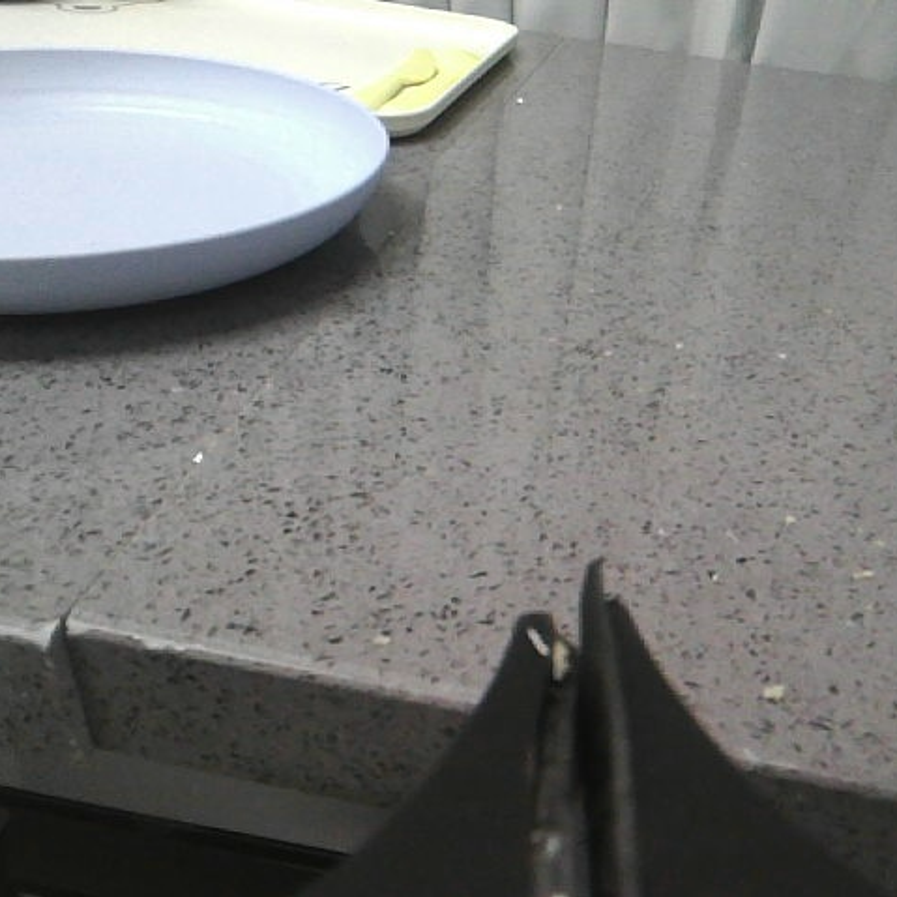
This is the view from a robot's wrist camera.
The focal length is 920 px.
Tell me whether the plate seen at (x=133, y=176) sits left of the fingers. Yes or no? Yes
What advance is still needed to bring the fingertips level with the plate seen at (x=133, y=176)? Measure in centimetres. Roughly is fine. 29 centimetres
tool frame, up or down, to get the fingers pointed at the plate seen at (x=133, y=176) Up
